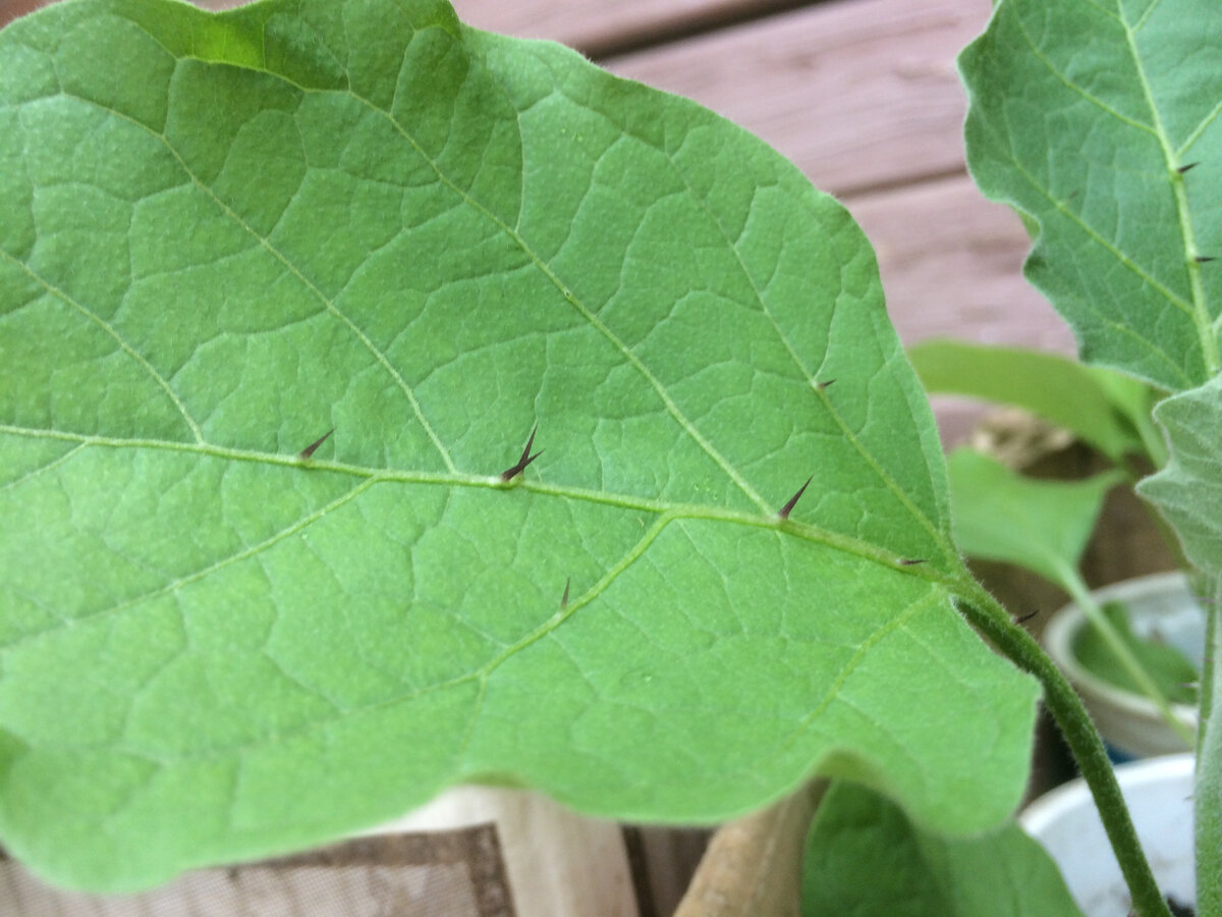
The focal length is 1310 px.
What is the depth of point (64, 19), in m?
0.243
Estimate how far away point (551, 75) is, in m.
0.263
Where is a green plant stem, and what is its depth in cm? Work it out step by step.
Pixel: (1123, 653)
Edge pixels: (1063, 571), (1191, 746)
Span in pixels = √((1191 − 1063)² + (746 − 571)²) = 217 px
Real span ≈ 7.3 cm
Depth = focal length × real span ÷ span in pixels = 1310 × 7.3 ÷ 217 = 44.1 cm
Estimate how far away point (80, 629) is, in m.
0.233
